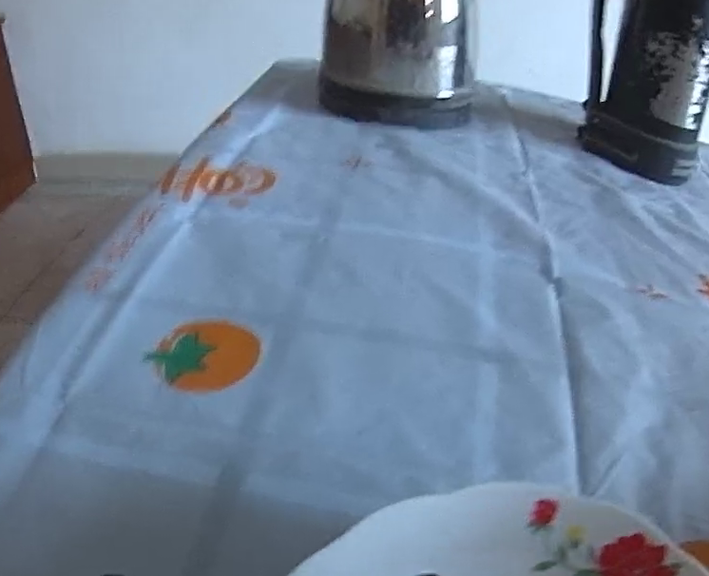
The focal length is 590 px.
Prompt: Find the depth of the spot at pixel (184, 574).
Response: 0.188 m

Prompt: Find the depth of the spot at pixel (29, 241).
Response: 1.885 m

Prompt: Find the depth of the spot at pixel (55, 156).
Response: 2.222 m

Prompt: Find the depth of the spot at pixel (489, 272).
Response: 0.363 m

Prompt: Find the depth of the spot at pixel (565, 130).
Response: 0.615 m

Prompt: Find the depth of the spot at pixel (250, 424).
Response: 0.249 m

